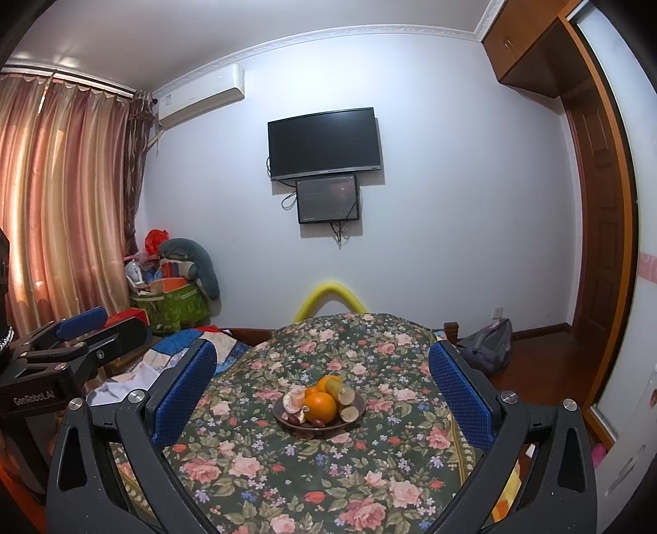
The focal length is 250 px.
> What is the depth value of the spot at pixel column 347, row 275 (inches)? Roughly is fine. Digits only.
67
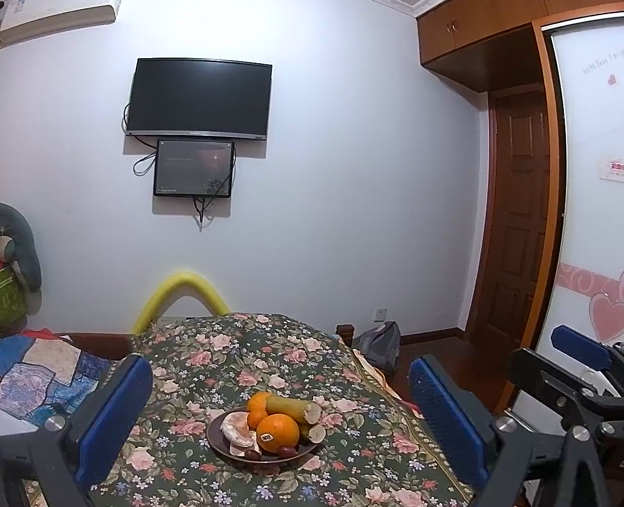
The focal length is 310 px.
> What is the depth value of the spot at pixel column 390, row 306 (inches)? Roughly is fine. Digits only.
83
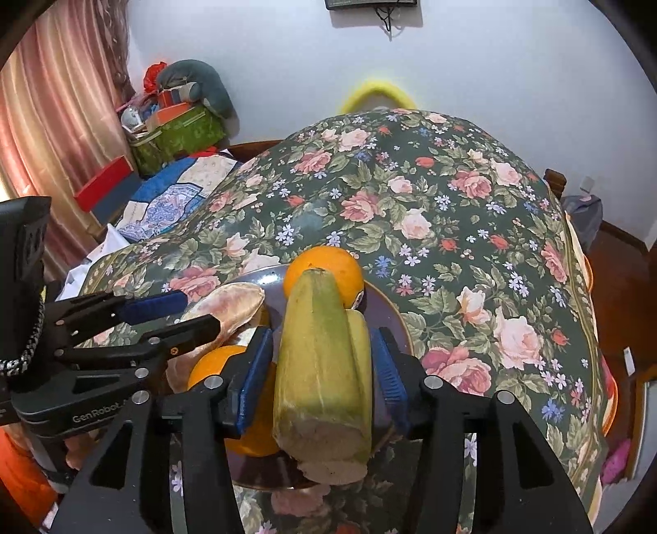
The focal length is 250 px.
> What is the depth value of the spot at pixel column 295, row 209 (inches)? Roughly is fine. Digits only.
12
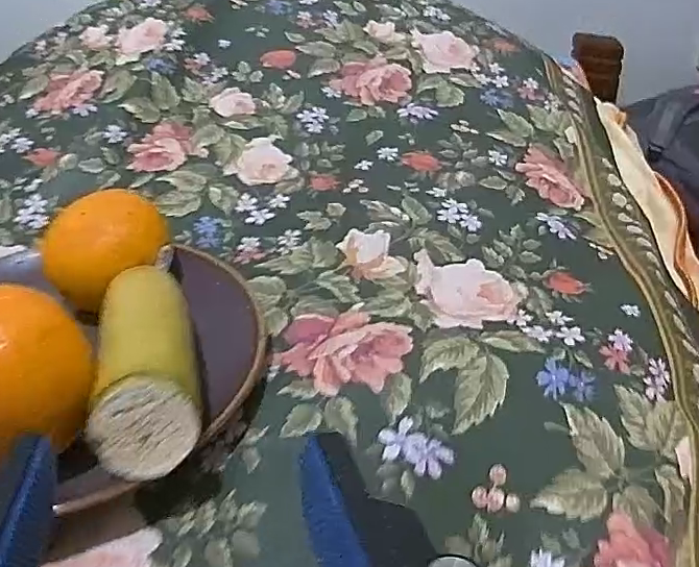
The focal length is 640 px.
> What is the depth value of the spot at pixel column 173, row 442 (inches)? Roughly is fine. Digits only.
7
